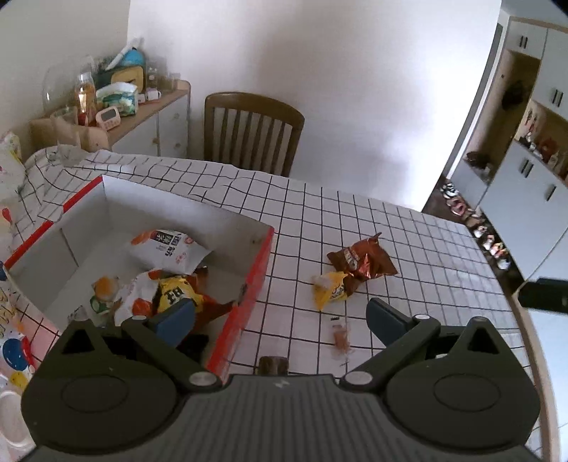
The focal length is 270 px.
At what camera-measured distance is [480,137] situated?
7.193 feet

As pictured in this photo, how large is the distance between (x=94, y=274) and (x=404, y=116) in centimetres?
121.2

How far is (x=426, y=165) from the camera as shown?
114.3 centimetres

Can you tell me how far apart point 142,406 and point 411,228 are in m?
0.589

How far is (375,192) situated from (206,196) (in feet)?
3.358

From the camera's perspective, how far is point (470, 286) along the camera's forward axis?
0.436 meters

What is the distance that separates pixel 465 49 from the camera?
0.712 m

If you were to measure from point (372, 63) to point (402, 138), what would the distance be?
37.6cm

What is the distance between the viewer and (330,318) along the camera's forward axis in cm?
34.0

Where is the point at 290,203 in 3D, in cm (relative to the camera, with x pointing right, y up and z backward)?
(1.7, 6.5, -51.3)

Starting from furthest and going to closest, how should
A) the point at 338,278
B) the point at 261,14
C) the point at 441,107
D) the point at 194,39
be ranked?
the point at 441,107 → the point at 194,39 → the point at 261,14 → the point at 338,278

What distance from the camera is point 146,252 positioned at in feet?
1.031

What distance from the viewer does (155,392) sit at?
48 millimetres

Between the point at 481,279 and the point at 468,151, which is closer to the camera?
the point at 481,279

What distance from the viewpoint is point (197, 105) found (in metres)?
1.038

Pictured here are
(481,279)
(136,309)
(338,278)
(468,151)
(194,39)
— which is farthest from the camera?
(468,151)

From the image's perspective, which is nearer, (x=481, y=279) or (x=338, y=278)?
(x=338, y=278)

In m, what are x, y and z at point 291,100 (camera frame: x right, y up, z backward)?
(0.042, 0.572, -1.009)

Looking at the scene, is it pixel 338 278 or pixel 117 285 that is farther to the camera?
pixel 338 278

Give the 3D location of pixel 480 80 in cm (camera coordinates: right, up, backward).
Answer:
(90.3, 71.0, -78.6)

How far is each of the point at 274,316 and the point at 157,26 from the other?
1203 millimetres

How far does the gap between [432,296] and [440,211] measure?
2.192m

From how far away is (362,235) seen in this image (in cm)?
48.5
